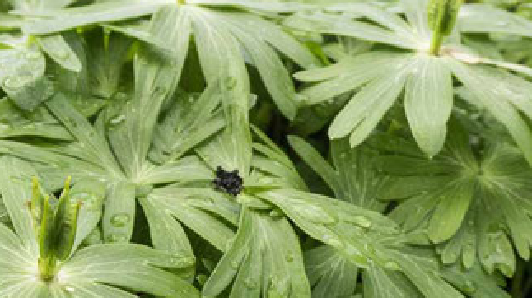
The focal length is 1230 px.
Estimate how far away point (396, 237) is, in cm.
26.4
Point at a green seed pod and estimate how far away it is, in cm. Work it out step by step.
Position in the image: (53, 226)
Endpoints: (51, 275), (68, 178)
Size in pixels = √((68 - 51)² + (275 - 178)²) = 98 px
Real size ≈ 1.8 cm
Depth = focal length × real size / size in pixels = 1230 × 1.8 / 98 = 22.6 cm
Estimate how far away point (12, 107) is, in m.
0.26
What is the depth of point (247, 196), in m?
0.25
